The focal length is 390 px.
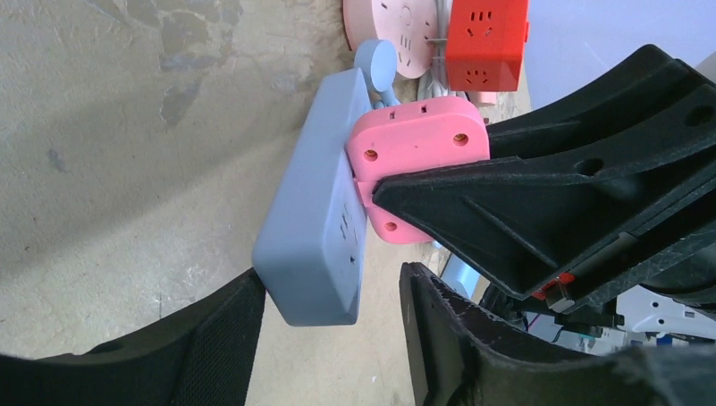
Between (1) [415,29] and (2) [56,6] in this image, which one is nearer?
(2) [56,6]

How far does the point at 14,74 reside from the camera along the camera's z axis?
157mm

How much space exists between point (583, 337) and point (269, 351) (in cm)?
41.4

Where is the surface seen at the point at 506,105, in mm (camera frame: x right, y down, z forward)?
(220, -144, 568)

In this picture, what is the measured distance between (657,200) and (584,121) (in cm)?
4.5

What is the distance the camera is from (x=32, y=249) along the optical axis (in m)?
0.16

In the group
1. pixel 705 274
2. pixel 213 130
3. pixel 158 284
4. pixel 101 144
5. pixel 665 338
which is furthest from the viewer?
pixel 665 338

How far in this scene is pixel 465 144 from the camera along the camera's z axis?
0.488ft

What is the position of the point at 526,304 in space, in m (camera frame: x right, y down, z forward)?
(0.240, 0.145, 0.544)

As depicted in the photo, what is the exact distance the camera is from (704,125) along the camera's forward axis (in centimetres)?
11.6

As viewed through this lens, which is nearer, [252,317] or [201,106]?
[252,317]

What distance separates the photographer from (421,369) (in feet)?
0.36

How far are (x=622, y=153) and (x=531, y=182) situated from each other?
0.099ft

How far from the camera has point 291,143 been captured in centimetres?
26.7

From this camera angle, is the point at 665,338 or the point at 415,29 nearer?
the point at 415,29

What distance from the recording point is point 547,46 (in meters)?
0.63

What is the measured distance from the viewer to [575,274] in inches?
6.30

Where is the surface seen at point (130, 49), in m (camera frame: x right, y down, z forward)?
(-0.113, -0.076, 0.189)

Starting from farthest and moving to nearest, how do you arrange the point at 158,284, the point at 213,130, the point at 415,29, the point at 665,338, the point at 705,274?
the point at 665,338 → the point at 415,29 → the point at 213,130 → the point at 158,284 → the point at 705,274

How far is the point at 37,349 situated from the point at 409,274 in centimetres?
16.4

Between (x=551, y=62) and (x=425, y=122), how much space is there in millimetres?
617

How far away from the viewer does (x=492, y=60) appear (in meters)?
0.30

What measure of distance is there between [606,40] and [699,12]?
0.11m
